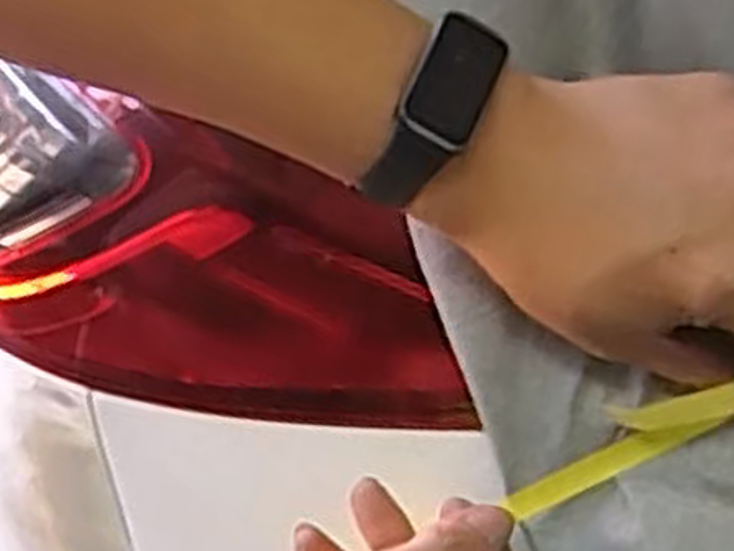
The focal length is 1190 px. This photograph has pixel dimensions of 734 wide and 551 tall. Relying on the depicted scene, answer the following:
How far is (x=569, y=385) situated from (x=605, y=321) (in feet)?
0.175

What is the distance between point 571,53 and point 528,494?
158mm

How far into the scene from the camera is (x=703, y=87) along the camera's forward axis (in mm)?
381

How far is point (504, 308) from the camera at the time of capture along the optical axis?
0.426 m

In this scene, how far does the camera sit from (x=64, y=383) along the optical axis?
54.8 cm

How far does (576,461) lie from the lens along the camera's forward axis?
43.0cm

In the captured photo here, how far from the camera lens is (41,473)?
577 millimetres

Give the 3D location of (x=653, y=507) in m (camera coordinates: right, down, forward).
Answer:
(0.099, 0.081, 0.415)

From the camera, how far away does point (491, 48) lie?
0.377m

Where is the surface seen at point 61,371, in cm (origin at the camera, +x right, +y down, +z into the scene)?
(-14.2, 4.5, 54.6)

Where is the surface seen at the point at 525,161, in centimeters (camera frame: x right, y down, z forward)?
(5.0, -3.6, 37.9)

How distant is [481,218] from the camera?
382mm

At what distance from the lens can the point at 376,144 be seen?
365mm

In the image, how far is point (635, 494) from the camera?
1.386ft

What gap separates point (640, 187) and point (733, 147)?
29 mm
